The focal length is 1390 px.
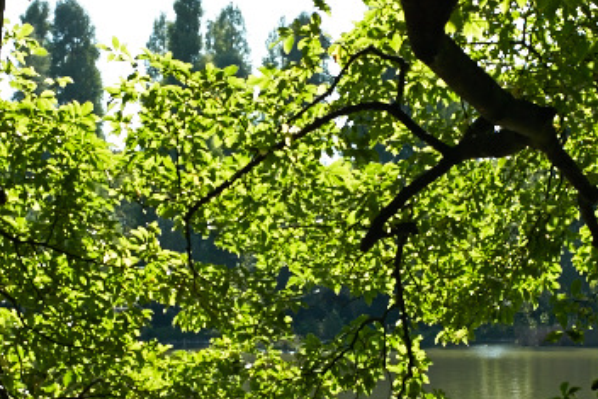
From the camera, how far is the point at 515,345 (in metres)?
63.8

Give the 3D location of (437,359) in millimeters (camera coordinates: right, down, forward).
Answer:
(5516, 6363, 55404)

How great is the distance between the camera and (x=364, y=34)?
36.0 feet

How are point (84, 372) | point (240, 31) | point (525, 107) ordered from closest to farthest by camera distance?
point (525, 107) → point (84, 372) → point (240, 31)

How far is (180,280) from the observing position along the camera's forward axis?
10.5 metres

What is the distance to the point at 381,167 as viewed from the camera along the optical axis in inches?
437

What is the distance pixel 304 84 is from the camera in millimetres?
11017

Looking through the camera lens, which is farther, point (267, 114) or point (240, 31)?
point (240, 31)

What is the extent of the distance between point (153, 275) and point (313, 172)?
1503 mm

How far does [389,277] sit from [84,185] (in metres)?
2.49

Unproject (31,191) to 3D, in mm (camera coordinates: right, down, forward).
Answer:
(-2013, -64, 10462)

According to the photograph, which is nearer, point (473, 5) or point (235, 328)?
point (473, 5)

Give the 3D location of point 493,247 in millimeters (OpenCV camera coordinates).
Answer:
(1557, 382, 11194)

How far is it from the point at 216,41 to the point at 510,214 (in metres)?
59.9

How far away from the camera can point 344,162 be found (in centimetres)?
1135

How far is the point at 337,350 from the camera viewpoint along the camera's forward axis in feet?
34.2

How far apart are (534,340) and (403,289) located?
5394 cm

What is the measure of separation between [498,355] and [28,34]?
47.3m

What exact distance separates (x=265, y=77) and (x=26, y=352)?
285cm

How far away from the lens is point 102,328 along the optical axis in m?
10.1

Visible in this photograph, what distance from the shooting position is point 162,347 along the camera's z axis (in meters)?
11.1

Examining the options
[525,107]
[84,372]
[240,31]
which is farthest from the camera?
[240,31]

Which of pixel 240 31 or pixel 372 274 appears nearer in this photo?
pixel 372 274
